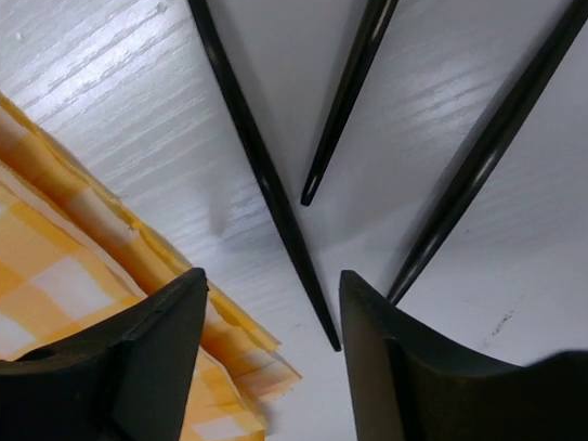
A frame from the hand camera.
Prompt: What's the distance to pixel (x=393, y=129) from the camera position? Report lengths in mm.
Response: 135 millimeters

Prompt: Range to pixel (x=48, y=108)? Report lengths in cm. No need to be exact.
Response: 13 centimeters

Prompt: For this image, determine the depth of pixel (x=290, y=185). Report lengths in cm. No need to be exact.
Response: 15 centimeters

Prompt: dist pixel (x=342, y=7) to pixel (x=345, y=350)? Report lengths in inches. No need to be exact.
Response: 4 inches

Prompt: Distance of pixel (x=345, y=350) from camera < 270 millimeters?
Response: yep

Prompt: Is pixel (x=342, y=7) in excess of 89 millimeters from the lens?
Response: yep

